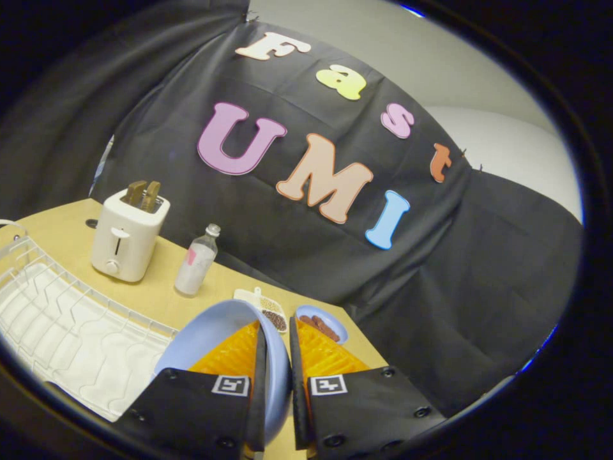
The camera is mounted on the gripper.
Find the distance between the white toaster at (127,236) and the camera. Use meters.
0.273 m

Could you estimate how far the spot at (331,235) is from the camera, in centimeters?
91.5 cm

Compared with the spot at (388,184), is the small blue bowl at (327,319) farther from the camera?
no

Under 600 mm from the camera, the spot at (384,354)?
no

